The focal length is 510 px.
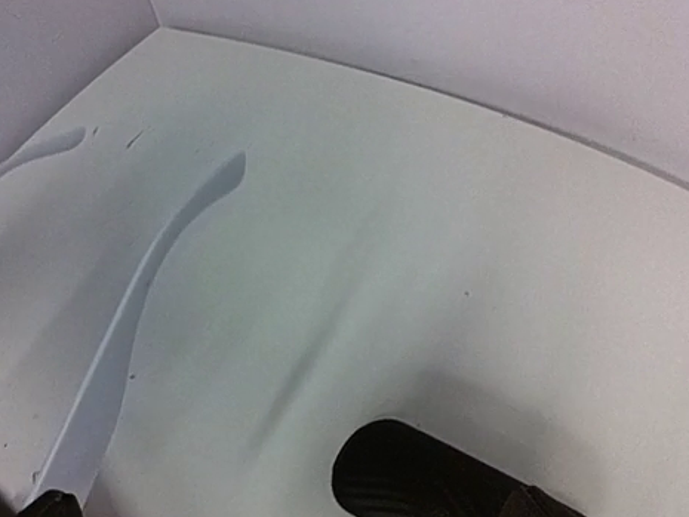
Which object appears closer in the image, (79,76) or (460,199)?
(460,199)

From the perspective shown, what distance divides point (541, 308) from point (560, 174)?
13.5 centimetres

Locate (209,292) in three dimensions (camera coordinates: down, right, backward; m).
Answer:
(0.026, -0.101, -0.371)

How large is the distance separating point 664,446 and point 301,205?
327 mm

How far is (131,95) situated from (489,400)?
48.9 cm

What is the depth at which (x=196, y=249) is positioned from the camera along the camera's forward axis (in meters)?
0.40

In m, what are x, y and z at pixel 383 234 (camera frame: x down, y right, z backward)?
(-0.018, 0.029, -0.388)

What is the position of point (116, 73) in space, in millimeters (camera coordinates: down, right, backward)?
(-234, -281, -563)

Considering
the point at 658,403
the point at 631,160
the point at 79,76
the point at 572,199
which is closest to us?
the point at 658,403

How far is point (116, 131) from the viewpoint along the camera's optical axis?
49.5cm

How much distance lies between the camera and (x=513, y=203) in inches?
15.52

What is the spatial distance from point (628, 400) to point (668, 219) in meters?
0.17

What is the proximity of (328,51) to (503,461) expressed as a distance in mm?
447

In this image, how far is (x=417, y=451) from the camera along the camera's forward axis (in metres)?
0.26

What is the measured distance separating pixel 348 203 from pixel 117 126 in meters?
0.28

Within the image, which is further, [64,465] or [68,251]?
[68,251]

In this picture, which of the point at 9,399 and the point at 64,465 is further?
the point at 9,399

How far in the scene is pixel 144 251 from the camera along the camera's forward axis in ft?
1.31

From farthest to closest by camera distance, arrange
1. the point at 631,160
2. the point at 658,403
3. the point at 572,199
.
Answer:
the point at 631,160 > the point at 572,199 > the point at 658,403

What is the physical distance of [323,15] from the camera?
19.67 inches

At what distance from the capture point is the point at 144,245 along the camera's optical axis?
404 mm

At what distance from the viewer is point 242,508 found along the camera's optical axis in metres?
0.28

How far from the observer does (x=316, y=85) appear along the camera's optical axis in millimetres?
501
